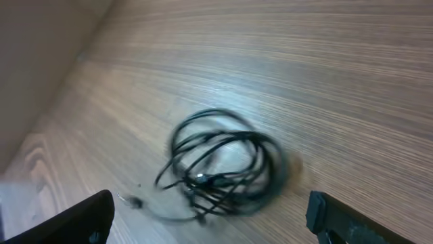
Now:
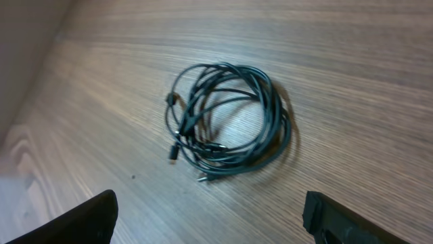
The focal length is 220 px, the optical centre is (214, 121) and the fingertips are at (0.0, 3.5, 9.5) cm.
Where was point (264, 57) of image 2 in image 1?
[257, 89]
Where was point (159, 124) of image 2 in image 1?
[165, 140]
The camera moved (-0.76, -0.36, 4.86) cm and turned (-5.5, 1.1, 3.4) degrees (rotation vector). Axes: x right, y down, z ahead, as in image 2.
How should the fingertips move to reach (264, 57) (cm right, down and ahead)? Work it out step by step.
Same point in image 1: (257, 89)
Lens distortion: small
Corrected for the turn = (257, 89) rotated by (5.5, -1.1, -3.4) degrees = (251, 65)
Disparity in x = 251 - 264 = -13 px
Pixels from centre = 251 - 214 = 37 px
Depth = (focal length * move right - pixels from centre * move ahead) / disparity = (220 * (-0.76) - 37 * 4.86) / (-13) = (-167.2 - 179.82) / (-13) = -347.02 / (-13) = 26.7 cm
Right of the camera = (x - centre x) * depth / focal length = (264 - 214) * 26.7 / 220 = 6.1 cm
Down from the camera = (y - centre y) * depth / focal length = (57 - 121) * 26.7 / 220 = -7.8 cm
Offset = (right, down, depth) - fingertips = (6.1, -7.8, 26.7) - (0.0, 3.5, 9.5) = (6.1, -11.3, 17.2) cm
Between the fingers? no
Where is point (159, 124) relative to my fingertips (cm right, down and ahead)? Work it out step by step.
Same point in image 1: (165, 140)
Lens distortion: small
Corrected for the turn = (165, 140) rotated by (5.5, -1.1, -3.4) degrees = (161, 122)
Disparity in x = 161 - 159 = 2 px, too small to triangulate
Estimated depth ~ 32.6 cm
Right of the camera = (x - centre x) * depth / focal length = (159 - 214) * 32.6 / 220 = -8.2 cm
Down from the camera = (y - centre y) * depth / focal length = (124 - 121) * 32.6 / 220 = 0.4 cm
Offset = (right, down, depth) - fingertips = (-8.2, 0.4, 32.6) - (0.0, 3.5, 9.5) = (-8.2, -3.1, 23.1) cm
Between the fingers? no
